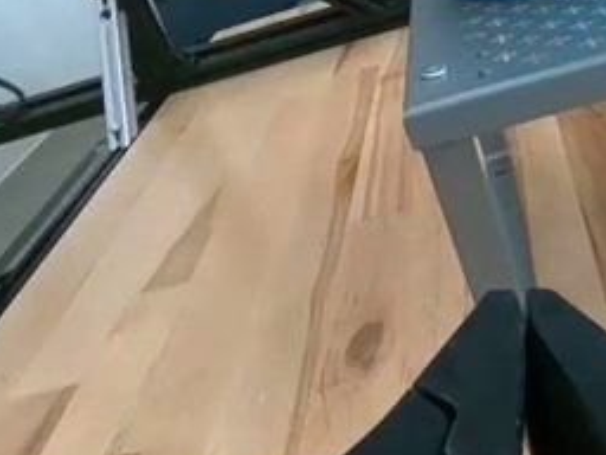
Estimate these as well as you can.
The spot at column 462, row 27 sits 0.251 metres from the camera.
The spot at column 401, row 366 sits 0.335 metres from the camera.
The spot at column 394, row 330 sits 0.357 metres from the camera.
